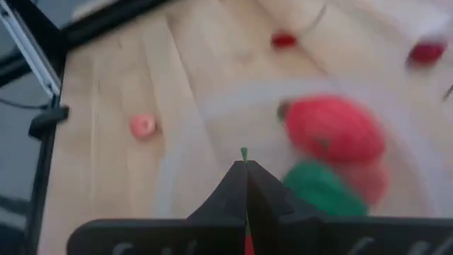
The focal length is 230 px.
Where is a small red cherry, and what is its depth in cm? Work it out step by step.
Position in the image: (284, 40)
Edge pixels: (271, 40), (296, 40)
Apparent span = 296 − 271 = 25 px
Physical span ≈ 2.9 cm
Depth = focal length × physical span ÷ apparent span = 230 × 2.9 ÷ 25 = 26.7 cm
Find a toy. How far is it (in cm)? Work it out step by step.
Position in the image: (334, 131)
Edge pixels: (323, 160), (347, 100)
Apparent span = √((347 − 323)² + (160 − 100)²) = 65 px
Physical span ≈ 4.4 cm
Depth = focal length × physical span ÷ apparent span = 230 × 4.4 ÷ 65 = 15.6 cm
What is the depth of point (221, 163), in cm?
20.9
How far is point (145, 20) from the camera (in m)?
0.40
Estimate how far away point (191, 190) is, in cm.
20.4
